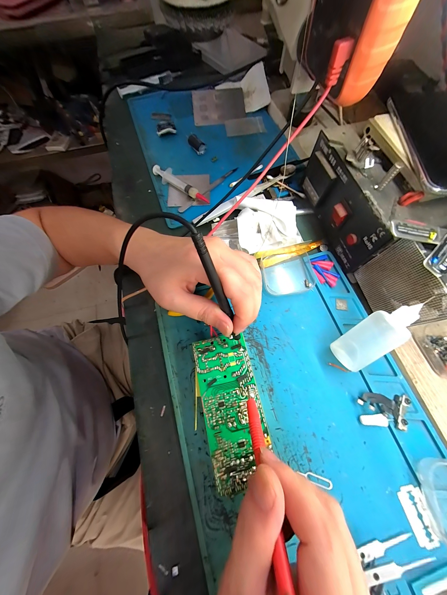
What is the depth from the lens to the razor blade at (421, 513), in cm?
17.6
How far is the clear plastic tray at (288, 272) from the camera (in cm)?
26.2
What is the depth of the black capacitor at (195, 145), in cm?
34.2
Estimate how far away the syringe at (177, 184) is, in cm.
31.0
